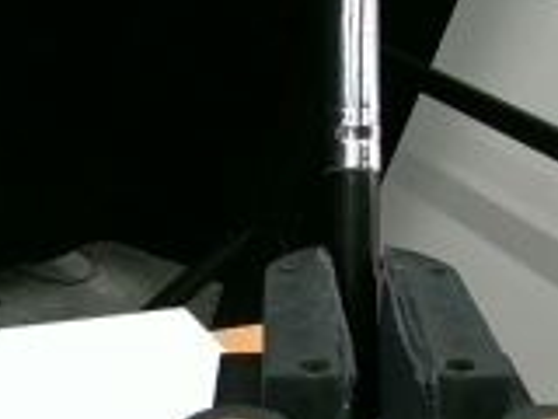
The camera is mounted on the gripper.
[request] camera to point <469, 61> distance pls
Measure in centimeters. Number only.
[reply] 149.6
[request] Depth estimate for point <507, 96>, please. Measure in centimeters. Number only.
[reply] 143.3
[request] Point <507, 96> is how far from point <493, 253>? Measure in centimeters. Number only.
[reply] 30.2
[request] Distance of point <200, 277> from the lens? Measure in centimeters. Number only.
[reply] 146.3
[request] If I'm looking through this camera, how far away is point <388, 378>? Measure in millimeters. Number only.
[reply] 87
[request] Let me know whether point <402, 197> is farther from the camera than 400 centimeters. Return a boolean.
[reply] false
